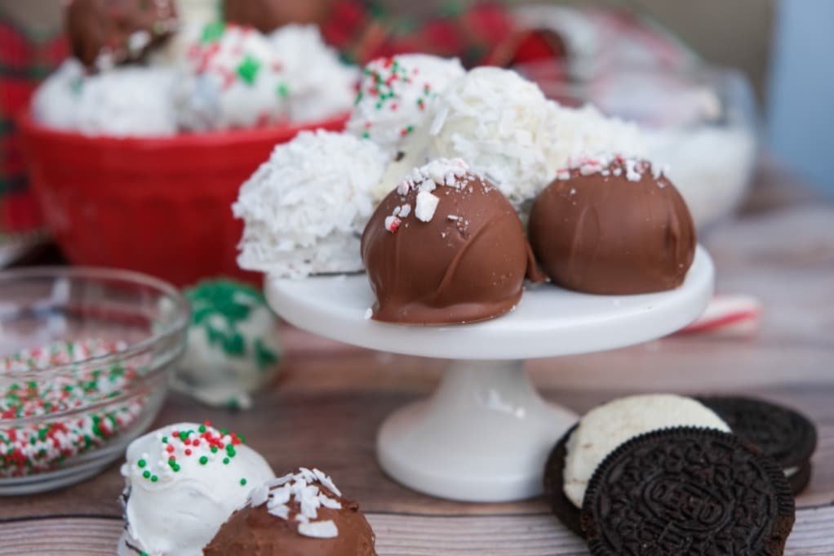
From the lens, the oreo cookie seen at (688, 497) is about 0.301 meters away.
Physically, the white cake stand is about 0.101 meters in length.
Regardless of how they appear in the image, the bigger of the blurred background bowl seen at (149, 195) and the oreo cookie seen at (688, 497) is the blurred background bowl.
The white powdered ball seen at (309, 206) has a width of 0.040 meters.
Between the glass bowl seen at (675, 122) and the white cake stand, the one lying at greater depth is the glass bowl.
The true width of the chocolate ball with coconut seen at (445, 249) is 0.035 meters.
